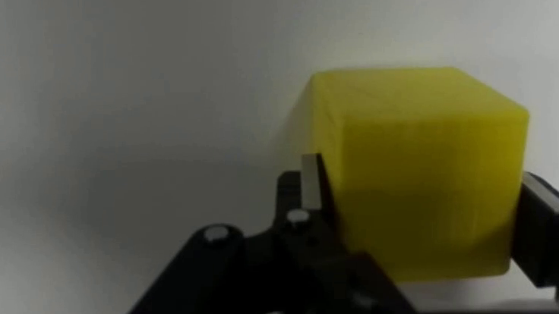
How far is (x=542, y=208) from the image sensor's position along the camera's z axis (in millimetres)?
133

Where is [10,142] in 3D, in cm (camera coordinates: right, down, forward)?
(-8.4, -0.5, 16.7)

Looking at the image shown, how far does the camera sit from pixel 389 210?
0.459 feet

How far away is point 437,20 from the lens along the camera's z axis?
0.17m

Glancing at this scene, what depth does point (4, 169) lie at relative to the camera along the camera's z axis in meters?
0.17

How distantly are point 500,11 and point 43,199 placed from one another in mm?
164

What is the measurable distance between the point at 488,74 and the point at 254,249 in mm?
107

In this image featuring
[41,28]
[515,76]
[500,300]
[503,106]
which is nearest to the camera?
[503,106]

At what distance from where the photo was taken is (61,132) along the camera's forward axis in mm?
168

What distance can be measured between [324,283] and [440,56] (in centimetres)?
10.6

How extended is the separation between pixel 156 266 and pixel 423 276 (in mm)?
94

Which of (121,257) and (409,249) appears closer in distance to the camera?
(409,249)

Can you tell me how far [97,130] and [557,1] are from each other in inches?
6.27

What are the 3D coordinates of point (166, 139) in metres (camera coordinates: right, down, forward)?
(-0.037, -0.006, 0.173)

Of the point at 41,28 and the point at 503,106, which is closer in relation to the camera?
the point at 503,106

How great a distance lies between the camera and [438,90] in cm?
14.9

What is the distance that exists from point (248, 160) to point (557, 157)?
0.382ft

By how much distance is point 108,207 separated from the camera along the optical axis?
0.18 metres

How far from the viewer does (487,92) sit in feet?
0.48

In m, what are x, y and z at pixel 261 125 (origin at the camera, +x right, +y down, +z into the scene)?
(-0.006, -0.011, 0.175)

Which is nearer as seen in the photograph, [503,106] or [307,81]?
[503,106]

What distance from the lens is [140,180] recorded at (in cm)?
17.7

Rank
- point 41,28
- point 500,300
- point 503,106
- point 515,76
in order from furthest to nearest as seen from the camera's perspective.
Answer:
point 500,300, point 515,76, point 41,28, point 503,106
